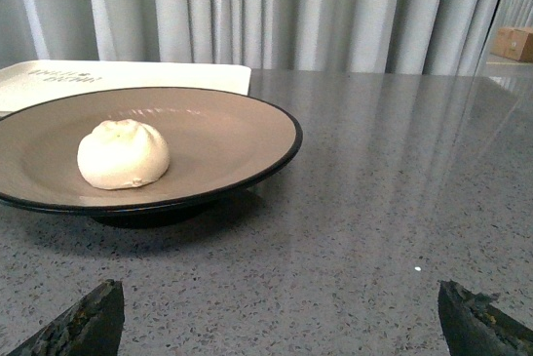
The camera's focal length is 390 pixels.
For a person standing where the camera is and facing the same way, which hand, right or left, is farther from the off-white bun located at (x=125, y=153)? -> right
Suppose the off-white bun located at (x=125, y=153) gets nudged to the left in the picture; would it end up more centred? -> no
